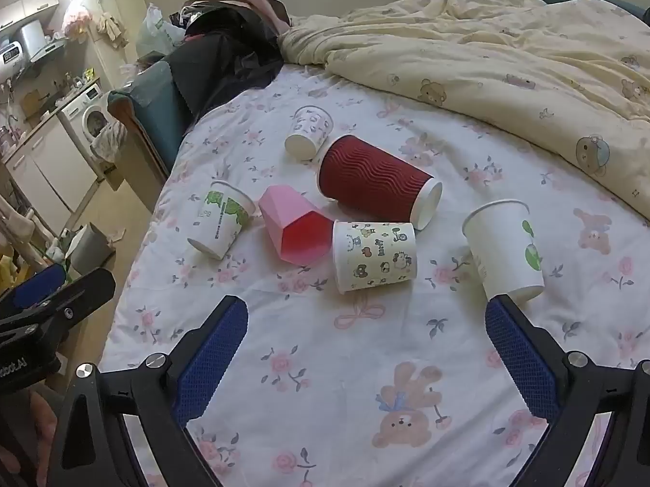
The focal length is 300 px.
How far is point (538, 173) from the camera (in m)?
0.33
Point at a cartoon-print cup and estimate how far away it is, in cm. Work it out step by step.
Pixel: (371, 254)
Endpoints: (333, 257), (415, 253)
Size in pixels = sqrt((415 - 333)**2 + (257 - 253)**2) = 82 px
True size ~ 7.0 cm
Depth = focal length * true size / size in pixels = 300 * 7.0 / 82 = 25.6 cm
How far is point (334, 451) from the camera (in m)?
0.18
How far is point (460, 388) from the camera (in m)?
0.20
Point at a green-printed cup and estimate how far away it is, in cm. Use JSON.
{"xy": [227, 210], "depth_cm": 32.9}
